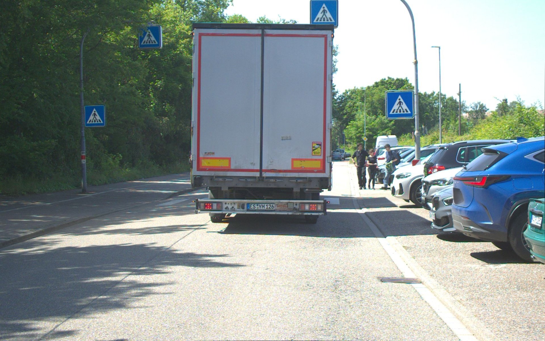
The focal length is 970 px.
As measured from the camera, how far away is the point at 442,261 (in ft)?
44.3

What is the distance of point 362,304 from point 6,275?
4981 mm

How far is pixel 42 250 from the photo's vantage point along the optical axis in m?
15.9

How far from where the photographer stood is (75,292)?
10388 mm

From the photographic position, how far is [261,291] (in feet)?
34.7

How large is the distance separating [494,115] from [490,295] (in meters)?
45.8

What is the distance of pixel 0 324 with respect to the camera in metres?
8.60

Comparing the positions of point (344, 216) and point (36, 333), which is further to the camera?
point (344, 216)

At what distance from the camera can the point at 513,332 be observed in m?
8.25

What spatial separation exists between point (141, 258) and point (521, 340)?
709cm

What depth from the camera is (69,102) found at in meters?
36.5

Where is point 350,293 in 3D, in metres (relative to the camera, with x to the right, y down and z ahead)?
(0.88, 1.39, 10.76)

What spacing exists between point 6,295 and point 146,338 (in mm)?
3160

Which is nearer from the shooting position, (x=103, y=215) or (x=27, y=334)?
(x=27, y=334)

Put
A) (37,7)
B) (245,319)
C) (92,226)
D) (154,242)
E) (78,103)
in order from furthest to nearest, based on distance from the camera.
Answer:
(78,103) → (37,7) → (92,226) → (154,242) → (245,319)

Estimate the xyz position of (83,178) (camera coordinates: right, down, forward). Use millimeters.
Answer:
(-7493, 461, 38884)

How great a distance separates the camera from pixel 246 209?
17556 mm

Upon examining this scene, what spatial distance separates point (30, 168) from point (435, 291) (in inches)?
1042

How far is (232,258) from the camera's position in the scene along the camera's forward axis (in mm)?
13623

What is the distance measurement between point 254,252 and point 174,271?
2.67m

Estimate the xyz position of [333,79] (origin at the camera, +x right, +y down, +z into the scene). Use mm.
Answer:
(1112, -1544, 17196)

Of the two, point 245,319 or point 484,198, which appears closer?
point 245,319

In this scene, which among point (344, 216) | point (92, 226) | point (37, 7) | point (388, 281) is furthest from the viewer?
point (37, 7)
